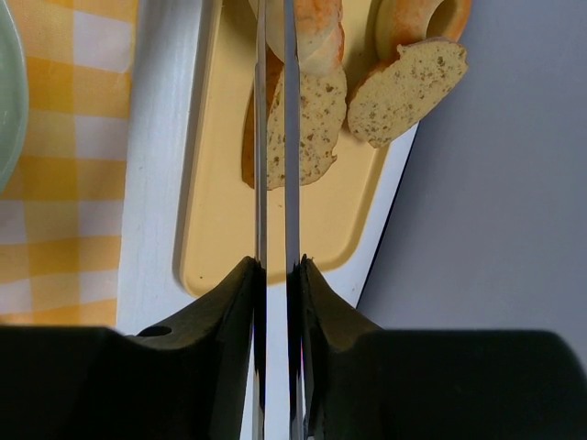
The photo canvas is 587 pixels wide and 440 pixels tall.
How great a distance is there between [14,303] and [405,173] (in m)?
0.429

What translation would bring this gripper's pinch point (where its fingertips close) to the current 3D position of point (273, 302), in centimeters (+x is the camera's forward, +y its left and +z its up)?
(23.8, 1.5, -6.7)

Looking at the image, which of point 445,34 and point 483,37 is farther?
point 483,37

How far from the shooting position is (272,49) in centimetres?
19.6

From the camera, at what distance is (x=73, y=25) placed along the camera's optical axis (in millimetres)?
174

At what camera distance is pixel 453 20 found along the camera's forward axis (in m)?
0.303

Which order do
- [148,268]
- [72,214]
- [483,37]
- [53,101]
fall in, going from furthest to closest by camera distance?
[483,37] → [148,268] → [72,214] → [53,101]

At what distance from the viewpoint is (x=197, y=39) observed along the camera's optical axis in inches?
8.79

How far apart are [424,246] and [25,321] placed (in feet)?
1.356

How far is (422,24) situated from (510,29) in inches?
5.72

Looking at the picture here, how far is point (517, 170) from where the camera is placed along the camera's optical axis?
37.7 cm

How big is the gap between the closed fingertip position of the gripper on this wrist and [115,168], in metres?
0.126

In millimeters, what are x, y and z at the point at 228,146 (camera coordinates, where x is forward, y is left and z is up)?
(268, 49, 59)

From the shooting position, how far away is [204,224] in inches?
11.18

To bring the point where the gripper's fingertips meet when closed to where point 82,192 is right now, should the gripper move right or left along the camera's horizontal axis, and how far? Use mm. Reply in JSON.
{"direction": "left", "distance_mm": 117}

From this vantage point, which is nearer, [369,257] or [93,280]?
[93,280]

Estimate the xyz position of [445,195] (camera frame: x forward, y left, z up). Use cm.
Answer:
(43.8, -18.5, 3.6)

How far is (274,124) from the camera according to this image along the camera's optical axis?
0.845ft

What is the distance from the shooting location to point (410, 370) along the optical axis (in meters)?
0.032

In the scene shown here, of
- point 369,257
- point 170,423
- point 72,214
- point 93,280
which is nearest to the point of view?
point 170,423

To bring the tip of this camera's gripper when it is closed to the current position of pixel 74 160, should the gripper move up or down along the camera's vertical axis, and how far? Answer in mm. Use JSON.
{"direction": "up", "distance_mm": 52}

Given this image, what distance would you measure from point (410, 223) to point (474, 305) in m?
0.126

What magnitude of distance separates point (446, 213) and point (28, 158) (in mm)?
412

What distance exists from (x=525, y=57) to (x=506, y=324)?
0.925 feet

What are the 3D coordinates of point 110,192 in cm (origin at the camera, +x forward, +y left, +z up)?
(21.4, 11.0, 2.0)

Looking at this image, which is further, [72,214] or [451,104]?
[451,104]

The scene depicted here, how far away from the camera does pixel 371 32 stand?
12.31 inches
